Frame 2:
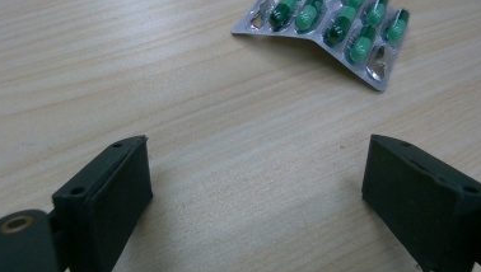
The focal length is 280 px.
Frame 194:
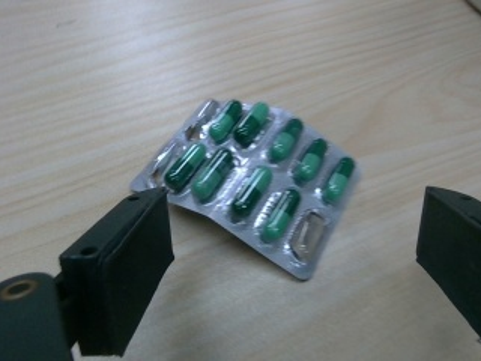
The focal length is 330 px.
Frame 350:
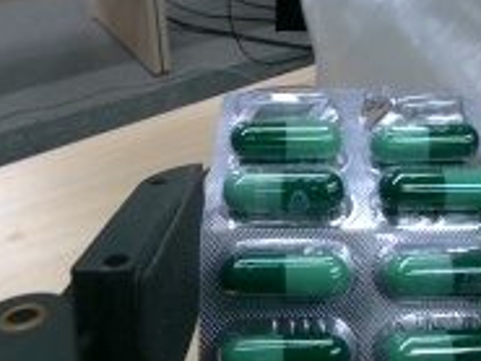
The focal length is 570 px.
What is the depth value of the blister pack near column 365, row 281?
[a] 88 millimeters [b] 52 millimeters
[a]
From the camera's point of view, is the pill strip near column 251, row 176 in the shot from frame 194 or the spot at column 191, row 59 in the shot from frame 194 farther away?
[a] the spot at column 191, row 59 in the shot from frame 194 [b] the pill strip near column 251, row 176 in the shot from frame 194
[a]
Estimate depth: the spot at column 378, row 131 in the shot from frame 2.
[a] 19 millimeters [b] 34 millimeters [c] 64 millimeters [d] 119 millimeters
[d]
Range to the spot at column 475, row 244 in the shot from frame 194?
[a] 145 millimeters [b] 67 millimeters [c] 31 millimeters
[b]
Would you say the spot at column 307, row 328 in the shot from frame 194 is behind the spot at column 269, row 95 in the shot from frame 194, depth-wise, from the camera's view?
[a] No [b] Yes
[a]
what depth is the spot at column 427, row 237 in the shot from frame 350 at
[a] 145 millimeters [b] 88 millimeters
[b]
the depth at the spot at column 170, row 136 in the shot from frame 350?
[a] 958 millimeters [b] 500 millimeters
[b]
